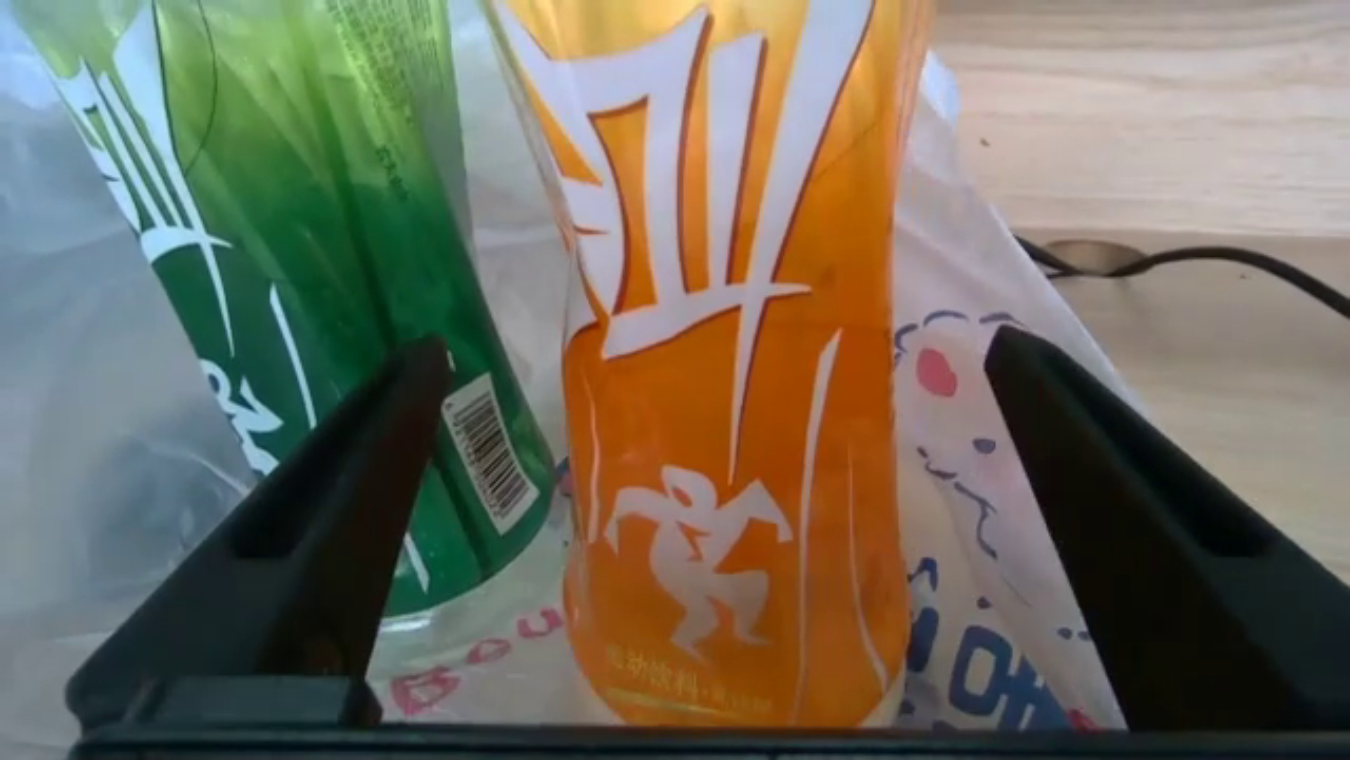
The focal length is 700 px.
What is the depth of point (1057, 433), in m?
0.101
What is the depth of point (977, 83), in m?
0.352
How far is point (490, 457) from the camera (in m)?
0.160
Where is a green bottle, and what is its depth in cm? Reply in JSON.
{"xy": [264, 112], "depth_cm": 10.6}
